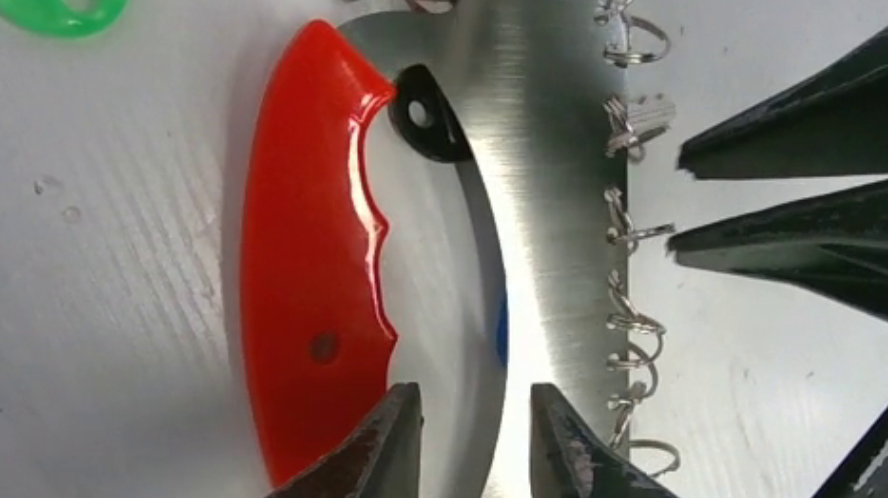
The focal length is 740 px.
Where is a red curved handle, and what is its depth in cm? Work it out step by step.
Location: (316, 331)
Edges: (241, 253), (378, 252)
Size in the image = sqrt((378 - 241)**2 + (253 - 252)**2) = 137 px
True size ~ 2.5 cm
Distance from the camera = focal length * true size / size in the image = 740 * 2.5 / 137 = 13.5 cm
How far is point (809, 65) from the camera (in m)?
0.248
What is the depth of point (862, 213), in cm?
13.6
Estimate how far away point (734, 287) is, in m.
0.230
